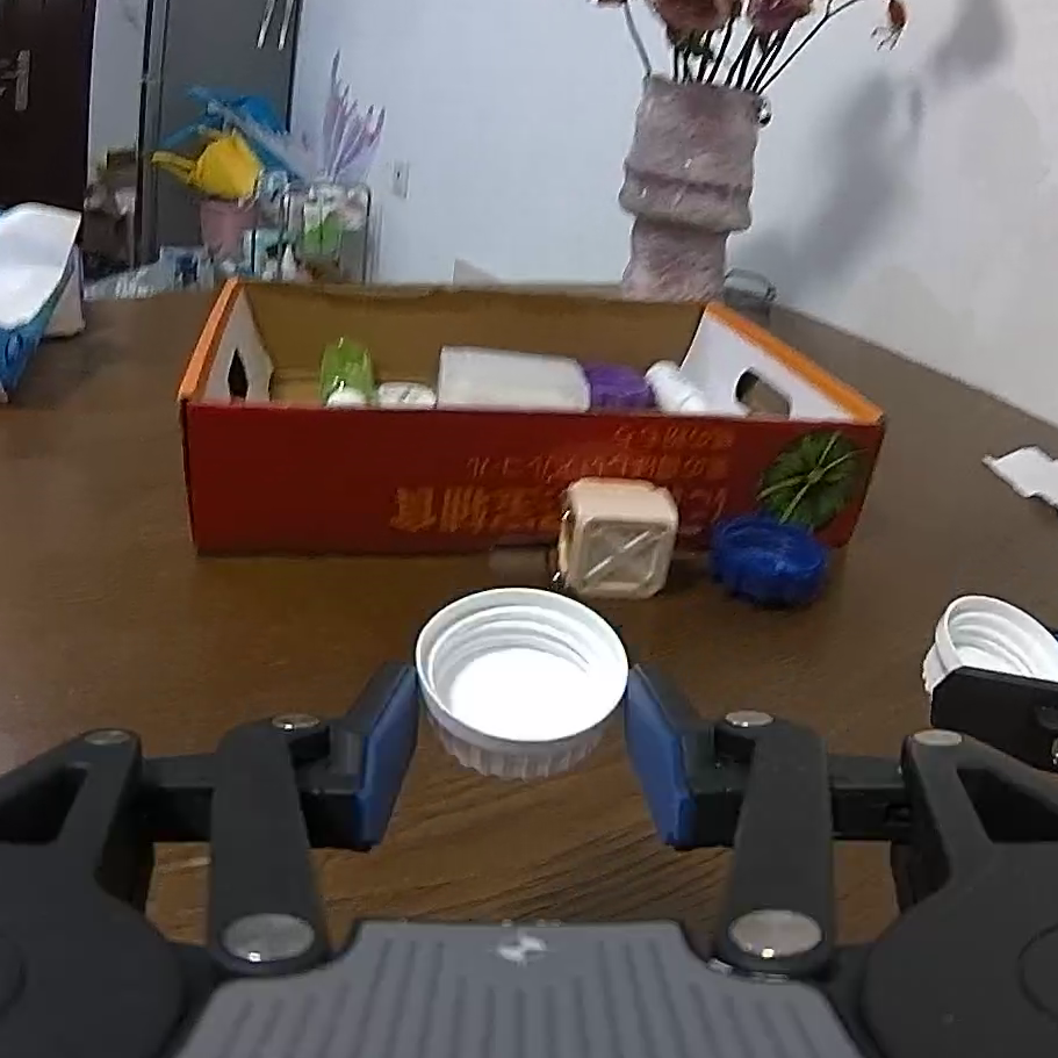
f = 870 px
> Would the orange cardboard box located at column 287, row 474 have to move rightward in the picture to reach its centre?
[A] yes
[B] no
A
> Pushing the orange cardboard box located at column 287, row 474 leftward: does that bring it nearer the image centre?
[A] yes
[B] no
B
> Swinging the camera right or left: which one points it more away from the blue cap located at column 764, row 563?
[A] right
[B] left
B
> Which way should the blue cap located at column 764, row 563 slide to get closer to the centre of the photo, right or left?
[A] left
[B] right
A
